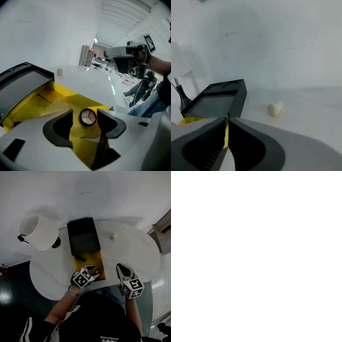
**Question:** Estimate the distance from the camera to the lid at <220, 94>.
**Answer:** 41.8 centimetres

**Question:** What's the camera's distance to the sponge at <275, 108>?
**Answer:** 33.7 centimetres

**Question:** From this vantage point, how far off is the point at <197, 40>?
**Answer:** 43.2 centimetres

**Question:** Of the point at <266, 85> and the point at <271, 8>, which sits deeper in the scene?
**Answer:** the point at <266, 85>

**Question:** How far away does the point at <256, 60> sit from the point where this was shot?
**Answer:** 47.5 centimetres

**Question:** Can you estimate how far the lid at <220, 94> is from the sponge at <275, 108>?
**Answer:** 23.5 centimetres

